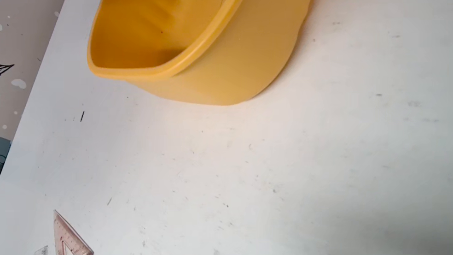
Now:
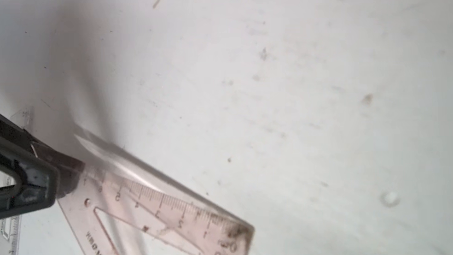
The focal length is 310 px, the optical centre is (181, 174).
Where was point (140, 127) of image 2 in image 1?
out of view
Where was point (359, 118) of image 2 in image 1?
out of view
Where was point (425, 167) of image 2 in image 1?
out of view
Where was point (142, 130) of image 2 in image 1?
out of view
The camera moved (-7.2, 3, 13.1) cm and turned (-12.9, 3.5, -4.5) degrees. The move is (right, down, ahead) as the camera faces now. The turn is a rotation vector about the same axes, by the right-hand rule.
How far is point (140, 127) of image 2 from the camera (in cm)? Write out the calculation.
Match in image 1: out of view, so can't triangulate
Depth by eye ≈ 13.2 cm
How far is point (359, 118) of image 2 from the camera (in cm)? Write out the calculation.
Match in image 1: out of view, so can't triangulate
Depth by eye ≈ 7.8 cm
